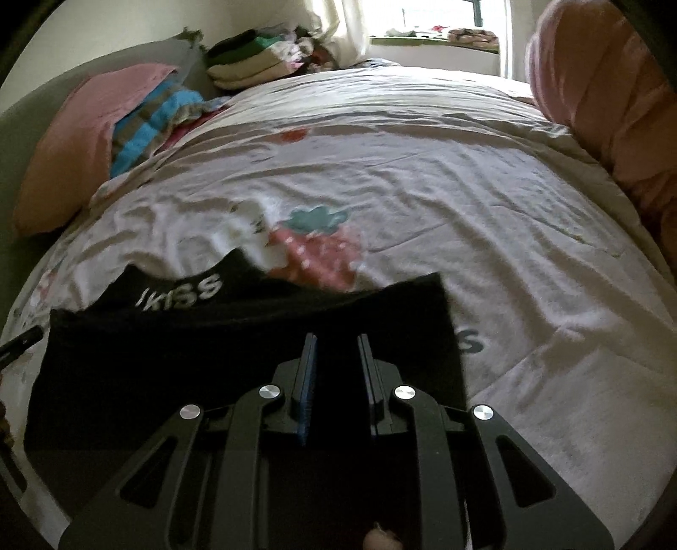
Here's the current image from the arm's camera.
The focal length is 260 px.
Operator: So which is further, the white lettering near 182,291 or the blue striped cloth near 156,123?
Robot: The blue striped cloth.
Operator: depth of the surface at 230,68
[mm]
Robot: 1065mm.
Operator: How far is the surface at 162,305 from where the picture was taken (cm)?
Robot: 17.8cm.
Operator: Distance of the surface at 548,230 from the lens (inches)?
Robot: 6.7in.
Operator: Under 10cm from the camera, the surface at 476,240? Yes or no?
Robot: No.
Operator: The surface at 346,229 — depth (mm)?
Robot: 208mm.
